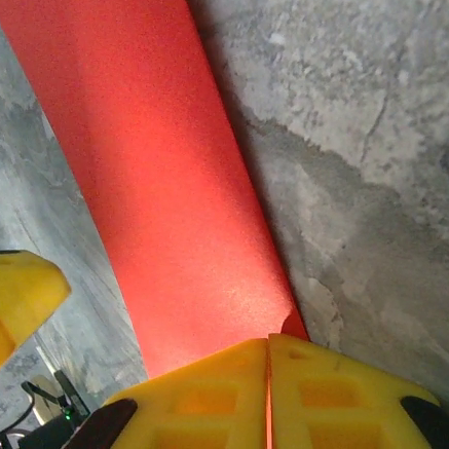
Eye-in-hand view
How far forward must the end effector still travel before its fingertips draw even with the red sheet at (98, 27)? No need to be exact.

0.04 m

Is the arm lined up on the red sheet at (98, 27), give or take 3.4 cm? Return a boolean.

false

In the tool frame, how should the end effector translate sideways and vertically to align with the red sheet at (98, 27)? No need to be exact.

left by 0.04 m / up by 0.07 m

